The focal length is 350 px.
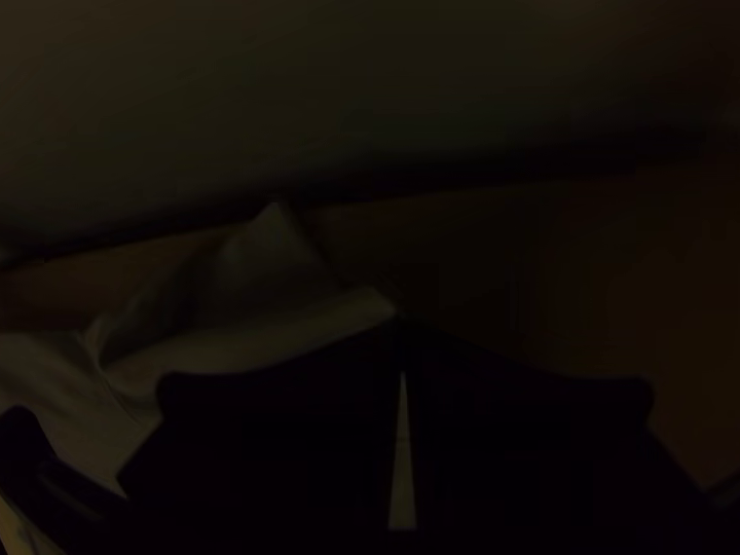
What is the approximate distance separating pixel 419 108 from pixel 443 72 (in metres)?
0.026

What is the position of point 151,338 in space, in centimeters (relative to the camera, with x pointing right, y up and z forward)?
(-12.1, -3.7, 16.7)

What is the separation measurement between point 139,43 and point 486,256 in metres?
0.191

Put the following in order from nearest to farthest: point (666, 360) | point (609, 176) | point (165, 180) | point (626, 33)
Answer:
point (626, 33), point (666, 360), point (609, 176), point (165, 180)

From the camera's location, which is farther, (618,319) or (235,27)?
(618,319)

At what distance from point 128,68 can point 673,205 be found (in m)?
0.301

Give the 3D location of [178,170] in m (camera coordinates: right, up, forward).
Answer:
(-0.121, 0.062, 0.189)

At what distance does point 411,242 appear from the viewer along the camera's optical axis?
17.7 cm

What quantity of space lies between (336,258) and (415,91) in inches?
3.65

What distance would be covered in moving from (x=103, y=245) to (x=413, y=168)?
9.98 inches

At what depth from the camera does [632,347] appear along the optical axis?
142 millimetres

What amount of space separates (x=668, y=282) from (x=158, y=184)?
317mm

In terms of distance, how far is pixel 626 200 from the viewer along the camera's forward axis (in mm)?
158

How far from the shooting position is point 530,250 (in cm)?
16.4

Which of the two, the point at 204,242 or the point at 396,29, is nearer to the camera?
the point at 396,29

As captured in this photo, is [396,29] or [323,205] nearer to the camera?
[396,29]

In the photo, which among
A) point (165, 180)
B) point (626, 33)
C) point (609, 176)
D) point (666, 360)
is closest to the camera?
point (626, 33)

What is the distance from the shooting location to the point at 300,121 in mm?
166

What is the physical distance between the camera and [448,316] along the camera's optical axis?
0.165 m

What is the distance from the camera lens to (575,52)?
0.399 ft

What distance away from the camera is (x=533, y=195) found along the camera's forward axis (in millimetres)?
170

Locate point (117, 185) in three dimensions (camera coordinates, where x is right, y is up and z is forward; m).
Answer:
(-0.177, 0.056, 0.193)

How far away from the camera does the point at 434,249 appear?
0.570 feet
